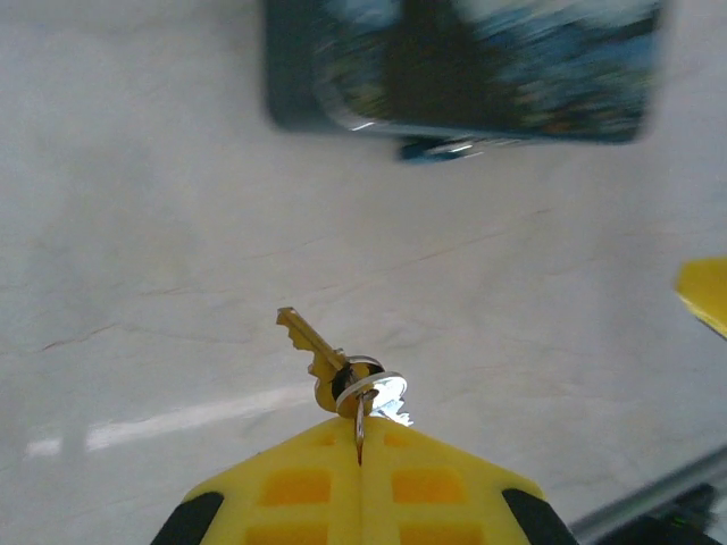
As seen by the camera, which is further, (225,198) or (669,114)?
(669,114)

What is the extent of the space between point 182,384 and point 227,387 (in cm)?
2.2

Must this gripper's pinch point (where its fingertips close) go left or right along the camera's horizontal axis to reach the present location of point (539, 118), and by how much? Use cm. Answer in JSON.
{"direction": "right", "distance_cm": 7.4}

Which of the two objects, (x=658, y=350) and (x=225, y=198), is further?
(x=658, y=350)

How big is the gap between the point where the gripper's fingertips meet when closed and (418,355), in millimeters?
188

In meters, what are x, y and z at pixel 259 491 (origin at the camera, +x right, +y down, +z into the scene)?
(-0.014, 0.032, 0.065)

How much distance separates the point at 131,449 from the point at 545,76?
9.64 inches

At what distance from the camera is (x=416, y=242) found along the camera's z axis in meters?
0.26

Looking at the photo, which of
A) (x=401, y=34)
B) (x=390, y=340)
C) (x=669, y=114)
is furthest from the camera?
(x=669, y=114)

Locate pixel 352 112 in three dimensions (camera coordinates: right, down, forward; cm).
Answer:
(-0.1, -5.2, 14.4)

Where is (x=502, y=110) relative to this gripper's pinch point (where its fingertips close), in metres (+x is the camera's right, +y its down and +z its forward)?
(0.056, -0.099, 0.080)

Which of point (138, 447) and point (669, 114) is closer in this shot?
point (138, 447)

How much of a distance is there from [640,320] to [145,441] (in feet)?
1.29

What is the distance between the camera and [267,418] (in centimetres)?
23.6

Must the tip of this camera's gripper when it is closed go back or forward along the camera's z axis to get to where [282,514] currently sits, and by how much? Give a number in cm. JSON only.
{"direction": "back", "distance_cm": 3.4}

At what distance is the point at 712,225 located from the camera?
1.353 ft

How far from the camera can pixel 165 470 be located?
216 millimetres

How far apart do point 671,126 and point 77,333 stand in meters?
0.43

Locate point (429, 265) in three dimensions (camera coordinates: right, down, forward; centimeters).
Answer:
(4.3, -0.5, 26.6)

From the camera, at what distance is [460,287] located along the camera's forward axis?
0.28m

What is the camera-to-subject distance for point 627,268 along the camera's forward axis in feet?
1.19

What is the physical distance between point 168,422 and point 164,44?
0.17 metres

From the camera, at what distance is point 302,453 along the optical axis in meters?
0.07

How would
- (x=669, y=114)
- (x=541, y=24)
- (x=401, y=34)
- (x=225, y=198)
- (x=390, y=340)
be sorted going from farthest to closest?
(x=669, y=114)
(x=390, y=340)
(x=225, y=198)
(x=541, y=24)
(x=401, y=34)

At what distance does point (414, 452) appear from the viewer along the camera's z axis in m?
0.07

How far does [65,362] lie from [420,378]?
19.1 centimetres

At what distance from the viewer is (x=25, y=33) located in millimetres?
160
